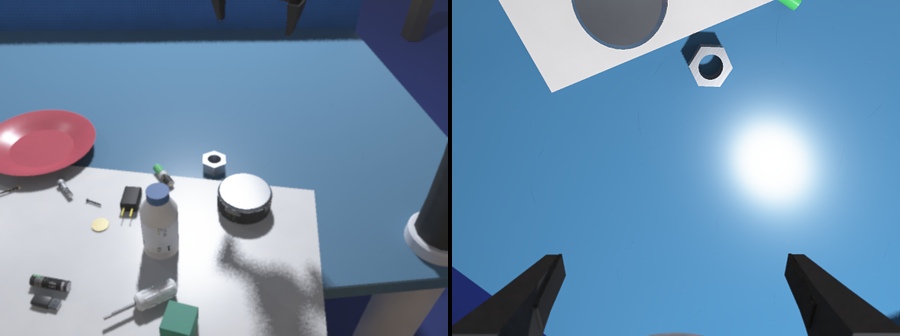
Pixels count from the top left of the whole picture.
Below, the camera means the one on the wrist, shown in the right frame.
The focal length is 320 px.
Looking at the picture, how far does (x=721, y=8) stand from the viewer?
0.312 metres

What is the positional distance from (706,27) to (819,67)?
0.426 feet

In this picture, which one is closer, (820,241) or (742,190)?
(742,190)

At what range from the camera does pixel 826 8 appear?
1.030ft

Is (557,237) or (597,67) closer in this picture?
(597,67)

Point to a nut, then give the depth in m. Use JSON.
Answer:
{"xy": [715, 77], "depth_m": 0.331}

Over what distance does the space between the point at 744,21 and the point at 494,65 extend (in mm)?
267

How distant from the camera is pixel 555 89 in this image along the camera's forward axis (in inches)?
13.84

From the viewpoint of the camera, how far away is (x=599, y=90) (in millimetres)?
354

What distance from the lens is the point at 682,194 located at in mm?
418

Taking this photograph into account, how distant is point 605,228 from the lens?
446 mm

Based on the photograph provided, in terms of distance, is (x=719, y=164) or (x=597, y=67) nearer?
(x=597, y=67)

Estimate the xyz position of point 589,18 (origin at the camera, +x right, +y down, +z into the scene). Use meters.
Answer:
(-0.078, -0.134, 0.286)

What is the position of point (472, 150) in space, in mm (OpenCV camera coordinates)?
(-249, -22, 390)

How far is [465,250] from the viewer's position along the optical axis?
466 millimetres

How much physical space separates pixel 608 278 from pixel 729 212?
215 millimetres

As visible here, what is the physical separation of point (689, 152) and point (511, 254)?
1.012 ft

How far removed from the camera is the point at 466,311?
1812mm
